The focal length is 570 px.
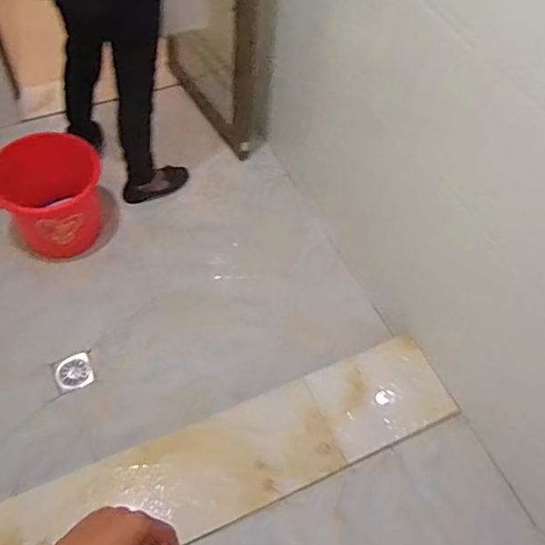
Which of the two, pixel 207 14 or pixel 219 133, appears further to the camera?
pixel 219 133

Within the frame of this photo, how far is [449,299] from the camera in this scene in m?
1.620

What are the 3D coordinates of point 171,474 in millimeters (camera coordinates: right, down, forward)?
(-241, 484, 1382)

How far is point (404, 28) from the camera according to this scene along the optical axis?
5.366 feet

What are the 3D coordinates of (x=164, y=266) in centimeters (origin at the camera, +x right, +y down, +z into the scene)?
(-34.6, -2.0, 183.0)

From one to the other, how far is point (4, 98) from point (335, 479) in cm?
171.0

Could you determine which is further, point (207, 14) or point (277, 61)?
point (277, 61)

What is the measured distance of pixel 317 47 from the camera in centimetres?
177.4

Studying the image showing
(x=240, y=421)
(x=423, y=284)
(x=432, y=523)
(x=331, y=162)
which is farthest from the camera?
(x=331, y=162)

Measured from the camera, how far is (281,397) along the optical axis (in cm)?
155.9

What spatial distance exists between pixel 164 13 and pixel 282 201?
0.686m

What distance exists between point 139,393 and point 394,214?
92.1cm

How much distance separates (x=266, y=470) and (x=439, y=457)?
16.93 inches

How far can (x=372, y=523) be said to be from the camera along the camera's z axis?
1.356 m

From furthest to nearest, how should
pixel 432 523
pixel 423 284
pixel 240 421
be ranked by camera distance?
pixel 423 284
pixel 240 421
pixel 432 523

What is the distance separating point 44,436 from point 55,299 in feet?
1.351

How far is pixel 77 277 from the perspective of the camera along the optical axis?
1.758 m

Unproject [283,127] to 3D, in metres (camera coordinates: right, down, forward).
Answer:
(0.037, -0.498, 1.955)

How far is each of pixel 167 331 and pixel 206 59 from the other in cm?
98.0

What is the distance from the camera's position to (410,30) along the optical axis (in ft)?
5.346

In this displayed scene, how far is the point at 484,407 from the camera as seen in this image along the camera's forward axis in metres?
1.451

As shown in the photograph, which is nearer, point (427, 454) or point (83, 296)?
point (427, 454)

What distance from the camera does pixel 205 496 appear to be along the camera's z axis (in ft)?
4.436
